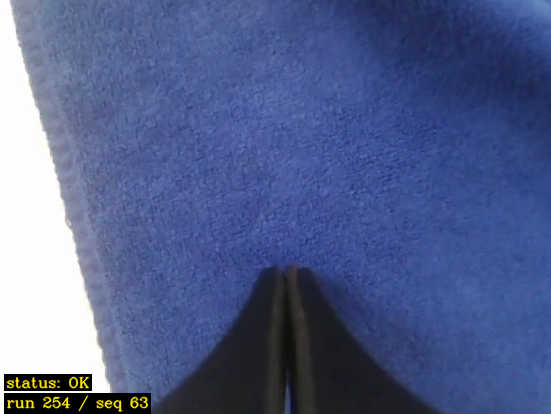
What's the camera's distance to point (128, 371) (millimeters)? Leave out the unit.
123
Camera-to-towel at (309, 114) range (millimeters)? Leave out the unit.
119
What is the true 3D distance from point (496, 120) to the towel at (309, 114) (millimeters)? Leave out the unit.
46
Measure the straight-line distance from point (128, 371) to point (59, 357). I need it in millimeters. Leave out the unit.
19
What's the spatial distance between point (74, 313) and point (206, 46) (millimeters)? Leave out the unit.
76
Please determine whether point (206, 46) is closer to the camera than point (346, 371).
No
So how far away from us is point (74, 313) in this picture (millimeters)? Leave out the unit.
124
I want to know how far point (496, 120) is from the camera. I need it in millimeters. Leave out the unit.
116
